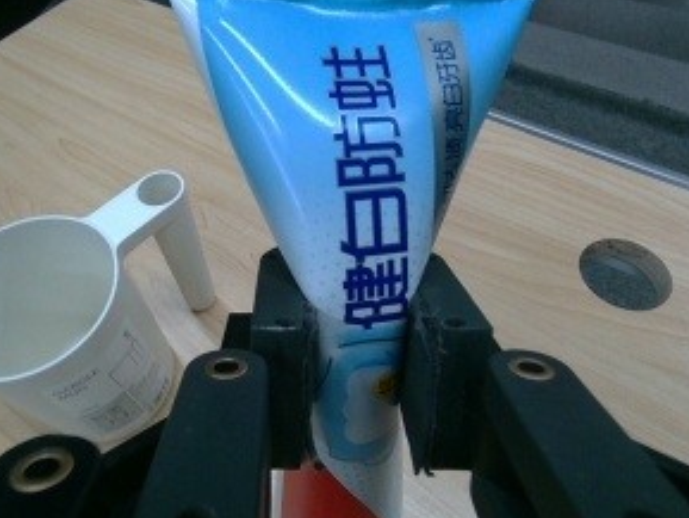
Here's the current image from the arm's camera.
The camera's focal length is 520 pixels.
1. What distance is the toothpaste tube @ <358, 206> from the camera at (cm)? A rough figure will do. Don't use digits.
eight centimetres
2. The white cup @ <41, 318> — depth (cm)? A rough figure will do. Don't use digits.
twenty-four centimetres
3. Would the round grey insert @ <625, 275> be farther from the viewpoint than the point at <370, 335>?
yes
4. In this picture, how far from the camera is the point at <654, 48> (cm)? A rough figure will do. Don't use digits.
one hundred forty-four centimetres
5. Straight-line distance, the toothpaste tube @ <358, 206> to the white cup @ <41, 318> (cm)? A rough figure will do. Don't use digits.
twenty-three centimetres
6. Tell me the distance between the camera and the point at <163, 165>. (in cm) A rough figure will do. Don't use digits.
thirty-seven centimetres
